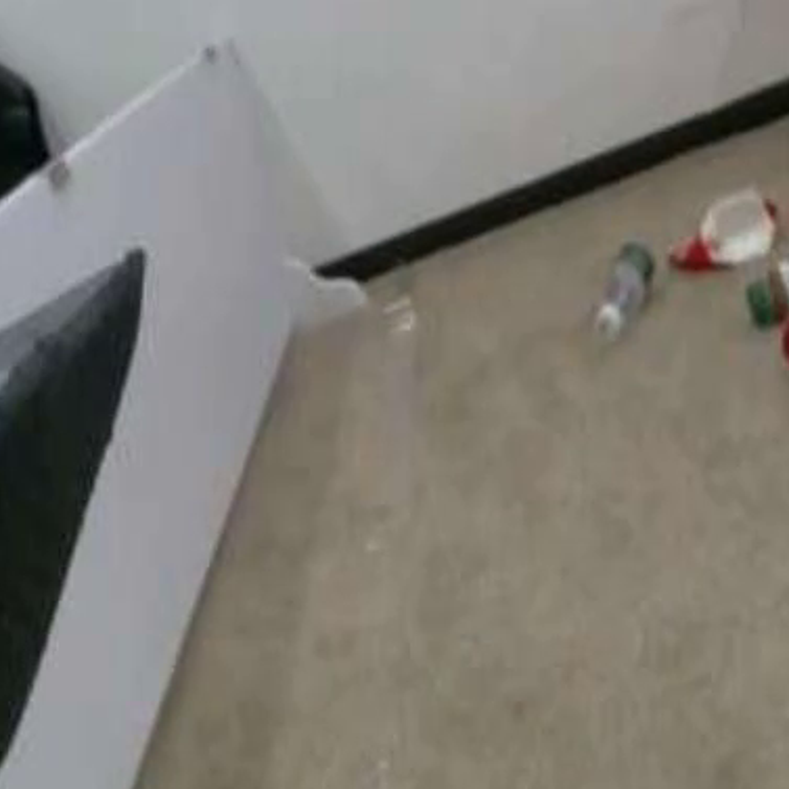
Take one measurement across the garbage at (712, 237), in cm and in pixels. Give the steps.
Actual size: about 15.4 cm
Edge pixels: (671, 251), (776, 216)
Apparent size = sqrt((776 - 671)^2 + (251 - 216)^2) = 111 px
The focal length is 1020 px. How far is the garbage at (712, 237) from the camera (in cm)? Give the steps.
Depth = focal length * actual size / apparent size = 1020 * 15.4 / 111 = 141.5 cm
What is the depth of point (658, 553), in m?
0.983
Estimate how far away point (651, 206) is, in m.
1.772
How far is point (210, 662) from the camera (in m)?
1.098
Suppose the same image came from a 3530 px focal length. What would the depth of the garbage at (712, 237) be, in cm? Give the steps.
Depth = focal length * actual size / apparent size = 3530 * 15.4 / 111 = 489.7 cm
